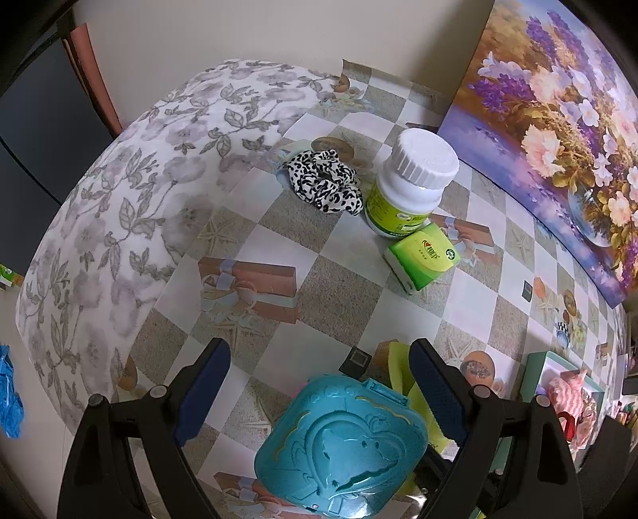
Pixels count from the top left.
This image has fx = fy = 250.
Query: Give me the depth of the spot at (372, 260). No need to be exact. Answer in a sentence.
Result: Along the camera's viewing axis, the spot at (372, 260) is 0.23 meters out.
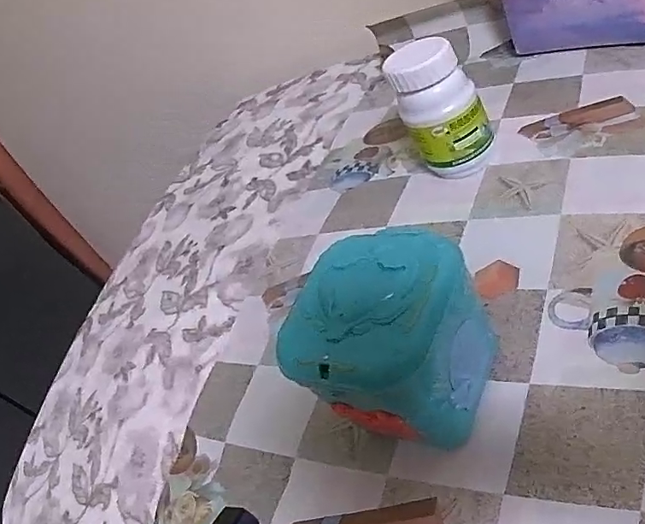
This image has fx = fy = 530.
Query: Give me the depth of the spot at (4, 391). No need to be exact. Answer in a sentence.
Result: Along the camera's viewing axis, the spot at (4, 391) is 1.21 meters out.
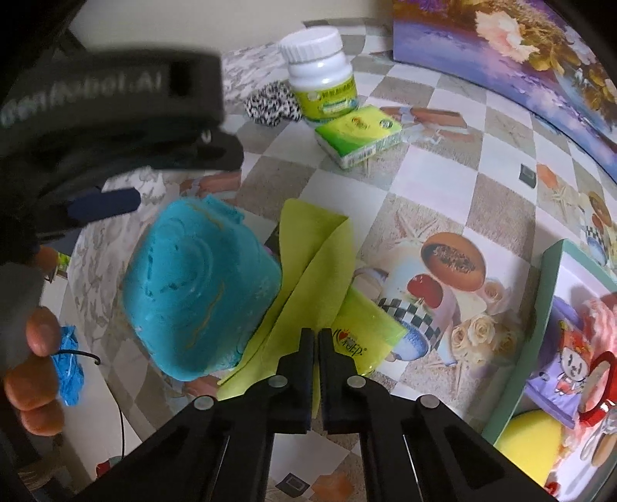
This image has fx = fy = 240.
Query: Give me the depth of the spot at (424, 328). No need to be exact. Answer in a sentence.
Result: Along the camera's viewing axis, the spot at (424, 328) is 0.14 meters out.
